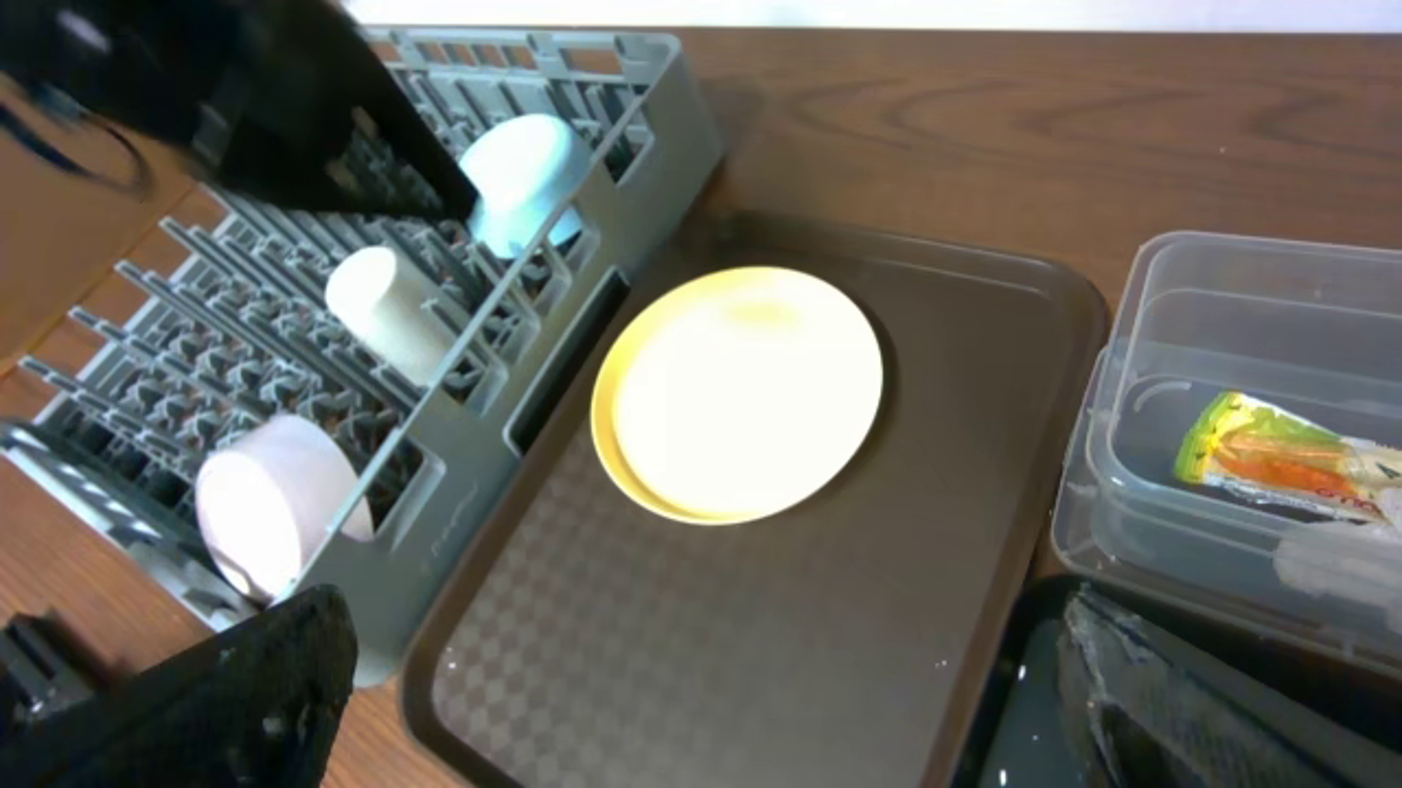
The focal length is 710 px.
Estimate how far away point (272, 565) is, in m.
0.398
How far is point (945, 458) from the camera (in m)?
0.395
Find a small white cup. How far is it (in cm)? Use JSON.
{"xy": [274, 484], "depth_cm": 39.5}
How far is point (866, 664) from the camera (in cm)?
35.2
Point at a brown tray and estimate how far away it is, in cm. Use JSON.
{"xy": [649, 653], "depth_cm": 38.8}
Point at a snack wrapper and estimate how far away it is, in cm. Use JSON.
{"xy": [1258, 452], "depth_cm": 32.5}
